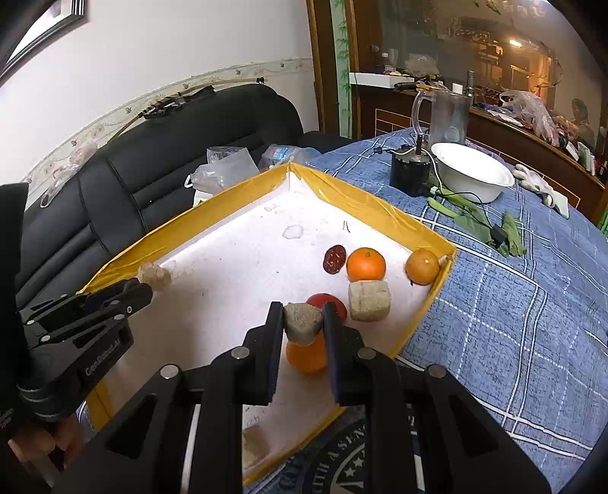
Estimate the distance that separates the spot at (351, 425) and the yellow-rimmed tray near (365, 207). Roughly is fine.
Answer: about 20 centimetres
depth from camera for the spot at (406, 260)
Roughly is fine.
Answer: about 22 centimetres
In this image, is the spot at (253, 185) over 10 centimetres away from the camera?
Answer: yes
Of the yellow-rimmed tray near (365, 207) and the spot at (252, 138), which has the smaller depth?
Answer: the yellow-rimmed tray near (365, 207)
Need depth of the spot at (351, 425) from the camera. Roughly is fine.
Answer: about 12 centimetres
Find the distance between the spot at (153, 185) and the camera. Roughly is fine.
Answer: about 73 centimetres
